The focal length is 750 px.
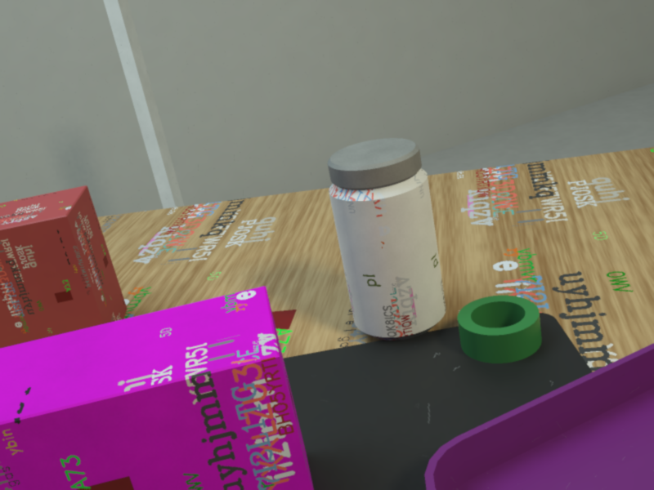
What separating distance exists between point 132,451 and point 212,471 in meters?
0.034

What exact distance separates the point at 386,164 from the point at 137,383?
20.3 centimetres

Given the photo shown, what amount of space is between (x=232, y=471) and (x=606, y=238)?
0.367m

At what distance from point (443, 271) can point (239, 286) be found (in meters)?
0.164

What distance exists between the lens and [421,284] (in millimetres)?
463

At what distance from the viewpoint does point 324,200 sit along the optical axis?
76.0 centimetres

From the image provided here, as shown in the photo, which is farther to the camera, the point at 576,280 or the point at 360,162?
the point at 576,280

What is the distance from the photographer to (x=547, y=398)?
0.355m

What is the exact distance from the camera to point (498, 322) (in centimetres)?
47.0

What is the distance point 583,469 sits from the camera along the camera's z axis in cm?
34.1

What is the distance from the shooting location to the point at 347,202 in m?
0.445

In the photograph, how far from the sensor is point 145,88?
176.8 centimetres

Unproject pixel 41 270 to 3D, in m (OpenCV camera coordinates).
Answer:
(-0.195, 0.018, 0.514)

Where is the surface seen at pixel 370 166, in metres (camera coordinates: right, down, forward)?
(0.025, -0.045, 0.433)

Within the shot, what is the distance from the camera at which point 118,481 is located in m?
0.302

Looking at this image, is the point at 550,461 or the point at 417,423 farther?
the point at 417,423

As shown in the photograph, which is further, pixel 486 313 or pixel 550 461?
pixel 486 313
